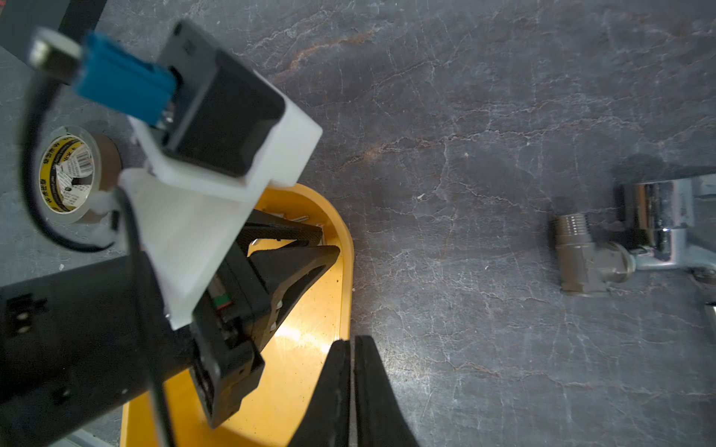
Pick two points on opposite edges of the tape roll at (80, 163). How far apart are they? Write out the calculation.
Physical size ≈ 9.5 cm
Edges: (61, 223), (89, 133)
Size in pixels = sqrt((89 - 61)^2 + (223 - 133)^2) = 94 px
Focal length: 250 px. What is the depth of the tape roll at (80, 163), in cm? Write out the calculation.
Distance = focal length * physical size / size in pixels = 250 * 9.5 / 94 = 25.3 cm
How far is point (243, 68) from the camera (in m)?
0.071
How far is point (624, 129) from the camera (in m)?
0.186
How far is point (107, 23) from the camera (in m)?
0.293
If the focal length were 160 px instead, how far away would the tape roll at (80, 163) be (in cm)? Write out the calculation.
Distance = focal length * physical size / size in pixels = 160 * 9.5 / 94 = 16.2 cm
